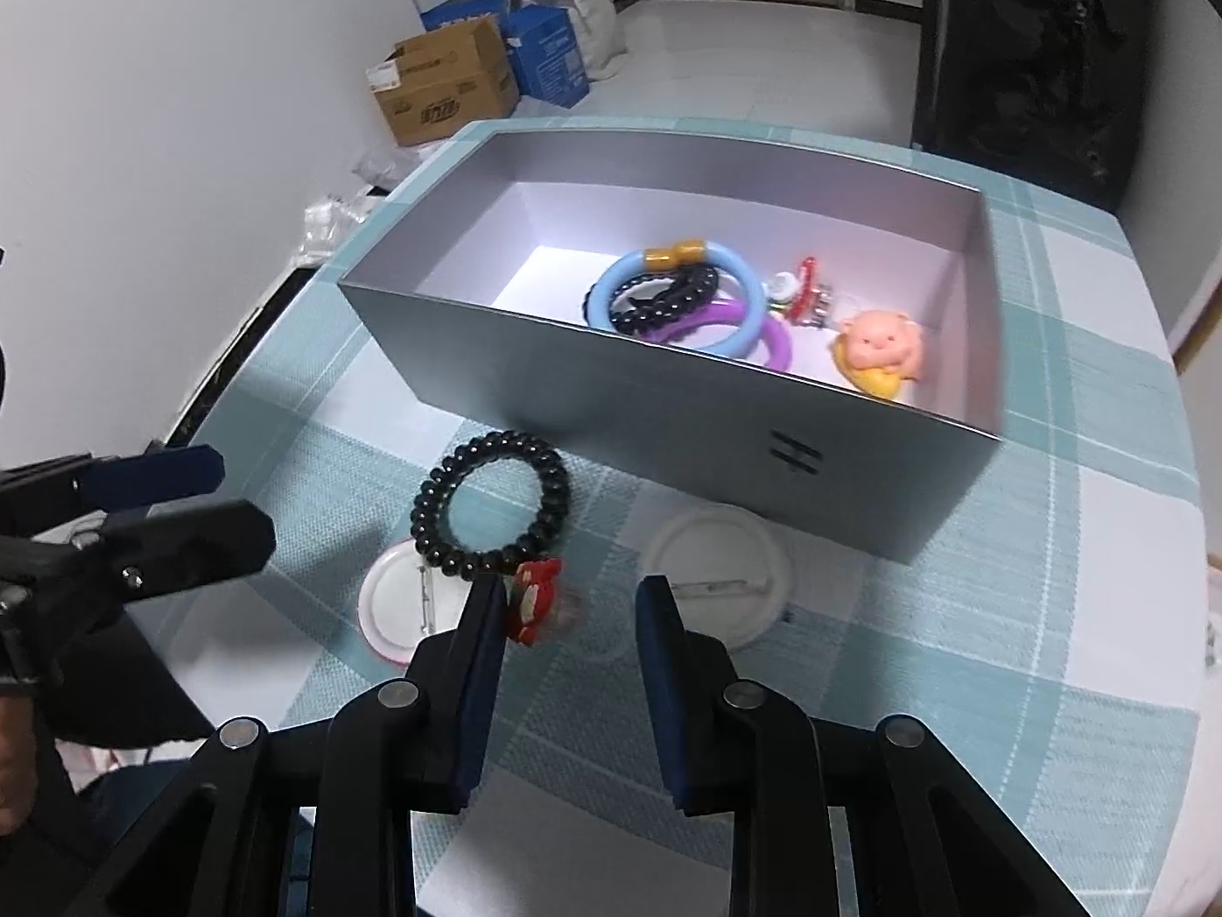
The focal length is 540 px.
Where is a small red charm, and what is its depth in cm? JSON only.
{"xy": [537, 579], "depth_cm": 11.1}
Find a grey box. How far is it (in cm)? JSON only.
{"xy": [804, 433], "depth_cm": 10.6}
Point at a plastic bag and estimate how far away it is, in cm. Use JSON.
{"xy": [591, 10], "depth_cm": 110.8}
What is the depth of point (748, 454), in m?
0.123
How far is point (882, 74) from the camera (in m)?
1.085
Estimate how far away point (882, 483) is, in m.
0.106
